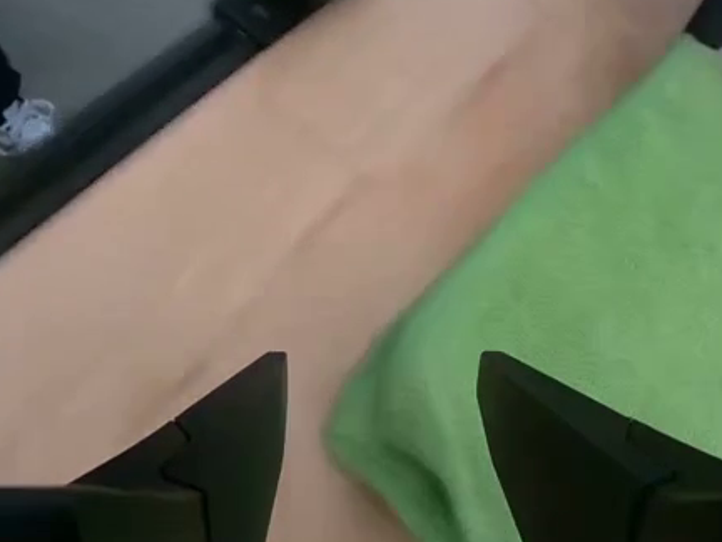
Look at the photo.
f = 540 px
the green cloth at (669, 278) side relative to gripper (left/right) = Right
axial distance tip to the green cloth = 58 millimeters
